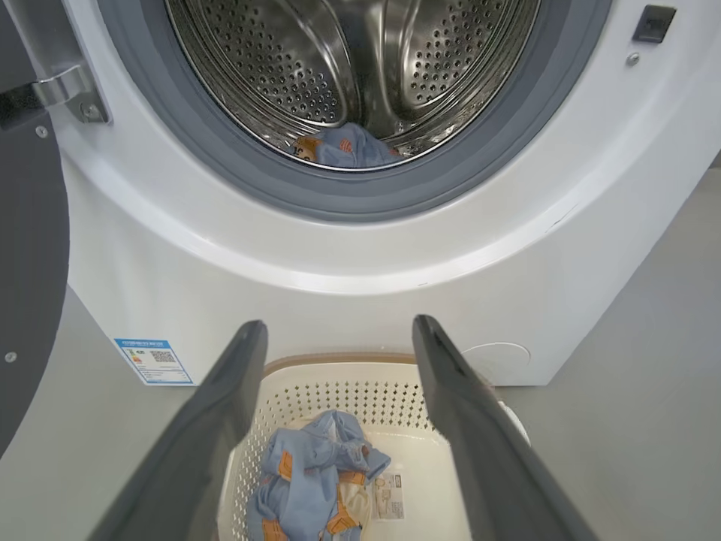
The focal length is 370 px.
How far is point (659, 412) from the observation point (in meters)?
0.508

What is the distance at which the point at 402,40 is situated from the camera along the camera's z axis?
0.512 m

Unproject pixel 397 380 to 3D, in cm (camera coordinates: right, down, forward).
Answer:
(4.3, 12.8, 43.0)

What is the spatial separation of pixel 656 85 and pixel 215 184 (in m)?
0.333

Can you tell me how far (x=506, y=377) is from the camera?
1.639ft

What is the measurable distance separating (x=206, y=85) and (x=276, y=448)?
345 millimetres

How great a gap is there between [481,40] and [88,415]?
2.465 ft

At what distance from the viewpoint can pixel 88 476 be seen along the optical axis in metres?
0.423

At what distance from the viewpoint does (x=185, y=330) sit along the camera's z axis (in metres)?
0.403

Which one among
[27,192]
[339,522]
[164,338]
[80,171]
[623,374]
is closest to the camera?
[27,192]

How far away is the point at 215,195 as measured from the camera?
30.5cm

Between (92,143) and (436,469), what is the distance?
481mm

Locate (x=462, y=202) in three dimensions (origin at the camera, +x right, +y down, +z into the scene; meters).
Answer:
(0.088, -0.058, 0.320)

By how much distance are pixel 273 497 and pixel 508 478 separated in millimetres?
358

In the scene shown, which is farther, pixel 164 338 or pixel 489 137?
pixel 164 338

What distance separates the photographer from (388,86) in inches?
21.89

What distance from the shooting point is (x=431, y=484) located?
0.436 m

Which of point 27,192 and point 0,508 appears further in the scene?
point 0,508

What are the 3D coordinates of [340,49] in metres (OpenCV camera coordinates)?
(-0.028, -0.317, 0.521)

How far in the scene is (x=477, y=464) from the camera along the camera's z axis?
0.068 m

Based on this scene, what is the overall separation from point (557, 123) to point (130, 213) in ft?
1.115

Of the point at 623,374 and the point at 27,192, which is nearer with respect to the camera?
the point at 27,192

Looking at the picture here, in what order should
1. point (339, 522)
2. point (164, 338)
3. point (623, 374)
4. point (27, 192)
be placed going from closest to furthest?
point (27, 192)
point (339, 522)
point (164, 338)
point (623, 374)
